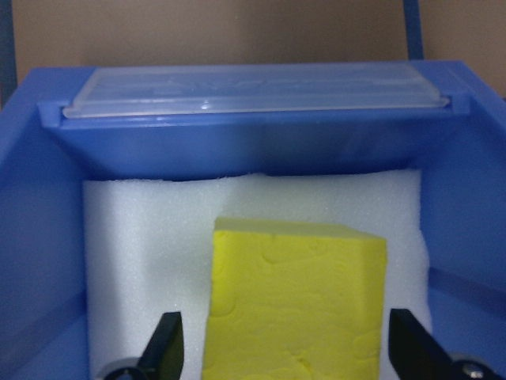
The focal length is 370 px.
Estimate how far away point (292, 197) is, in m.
0.19
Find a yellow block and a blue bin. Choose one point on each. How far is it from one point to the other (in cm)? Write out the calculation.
Yellow block: pixel (297, 296), depth ≈ 13.6 cm
Blue bin: pixel (80, 124), depth ≈ 14.5 cm
Difference across the image ≈ 10.8 cm
Depth difference = 14.5 - 13.6 = 0.9 cm
Straight-line distance = √(difference across the image² + depth difference²) = √(10.8² + 0.9²) = 10.8 cm
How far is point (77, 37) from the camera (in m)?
0.21
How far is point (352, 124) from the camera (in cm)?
15.6
